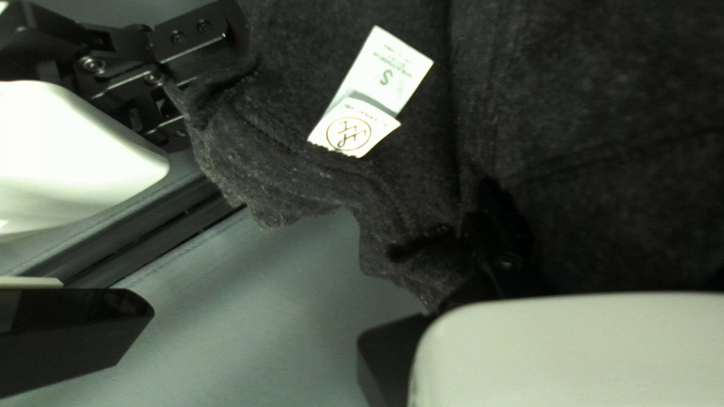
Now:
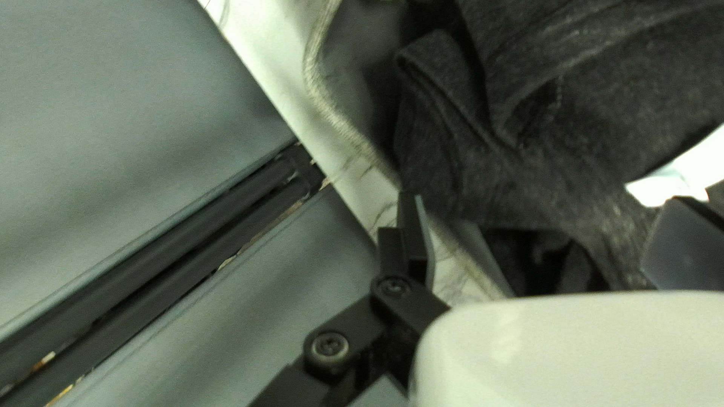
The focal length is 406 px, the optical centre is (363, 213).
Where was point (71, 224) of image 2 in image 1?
hidden
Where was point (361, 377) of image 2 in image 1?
on the gripper
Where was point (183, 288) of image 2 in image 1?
[207, 218]
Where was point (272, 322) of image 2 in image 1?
[280, 252]
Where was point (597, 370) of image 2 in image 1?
on the gripper
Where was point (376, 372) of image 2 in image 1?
on the gripper
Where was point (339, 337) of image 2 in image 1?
on the gripper
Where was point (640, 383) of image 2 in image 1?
on the gripper
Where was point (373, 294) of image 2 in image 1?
on the gripper
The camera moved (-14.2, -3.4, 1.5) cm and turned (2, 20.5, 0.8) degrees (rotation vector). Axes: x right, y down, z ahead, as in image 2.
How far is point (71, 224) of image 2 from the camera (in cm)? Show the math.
Match in image 1: hidden, so can't triangulate
Depth by eye ≈ 25.9 cm
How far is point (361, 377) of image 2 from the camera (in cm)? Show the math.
Match in image 1: it moves with the camera, so can't triangulate
Depth by eye ≈ 9.9 cm
